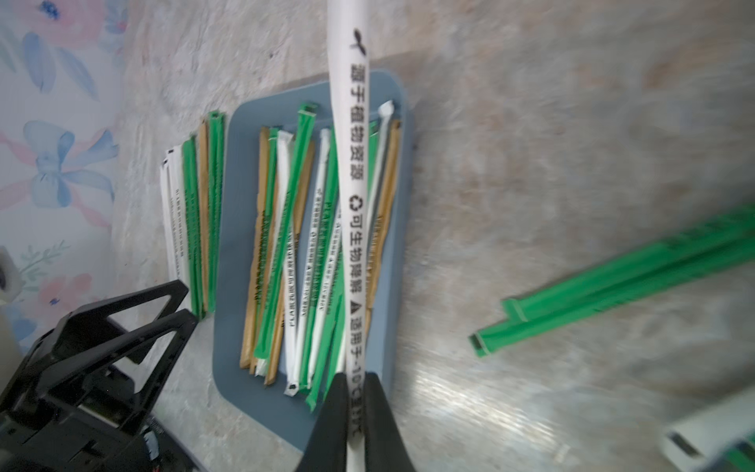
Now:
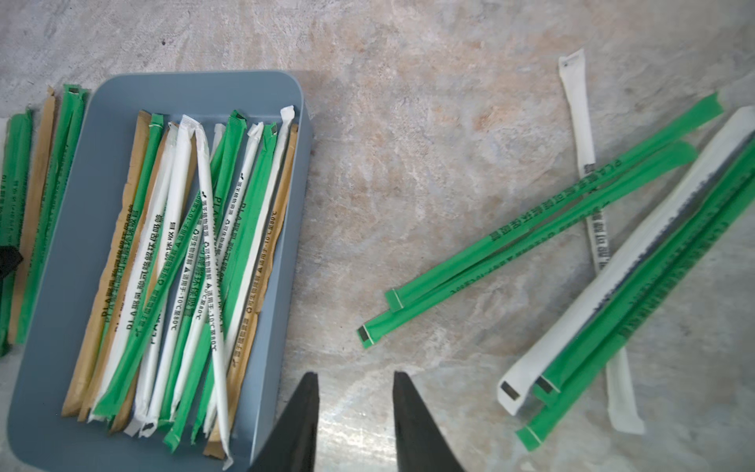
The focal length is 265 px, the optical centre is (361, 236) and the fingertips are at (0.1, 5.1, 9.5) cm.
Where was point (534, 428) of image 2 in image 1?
out of view
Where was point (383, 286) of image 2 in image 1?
[500, 293]
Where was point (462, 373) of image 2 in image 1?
[606, 404]
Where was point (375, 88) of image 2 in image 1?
[489, 56]
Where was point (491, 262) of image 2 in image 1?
[663, 278]
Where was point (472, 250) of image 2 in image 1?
[631, 259]
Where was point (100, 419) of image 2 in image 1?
[262, 375]
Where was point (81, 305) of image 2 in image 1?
[241, 289]
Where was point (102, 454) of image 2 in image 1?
[266, 401]
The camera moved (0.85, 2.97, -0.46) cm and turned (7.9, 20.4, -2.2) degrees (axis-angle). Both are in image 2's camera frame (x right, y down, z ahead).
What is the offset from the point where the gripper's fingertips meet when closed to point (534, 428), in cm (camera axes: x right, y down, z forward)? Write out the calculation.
Match in image 1: out of view, so can't triangulate
Estimated depth ≈ 15.5 cm
Right of the camera ≈ 10.2 cm
Down from the camera ≈ 10.5 cm
From the fingertips = (right, down, depth) − fingertips = (10.2, 10.5, 15.5) − (0.1, 5.1, 9.5) = (10.1, 5.4, 6.0) cm
Between the fingers? no
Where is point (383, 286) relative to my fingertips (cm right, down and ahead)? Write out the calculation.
Match in image 1: (500, 293)
Lens distortion: small
Without the rotation = (500, 293) rotated by (-7.9, -20.4, 2.2) degrees = (395, 328)
Shift in y = 328 − 286 = 42 px
Pixels from centre = 328 − 236 = 92 px
Depth = (focal length × move down − pixels from centre × move ahead) / shift = (265 × 2.97 − 92 × (-0.46)) / 42 = (787.05 − (-42.32)) / 42 = 829.37 / 42 = 19.7 cm
Right of the camera ≈ 1.6 cm
Down from the camera ≈ 3.5 cm
From the fingertips = (right, down, depth) − fingertips = (1.6, 3.5, 19.7) − (0.1, 5.1, 9.5) = (1.5, -1.6, 10.2) cm
Between the fingers? no
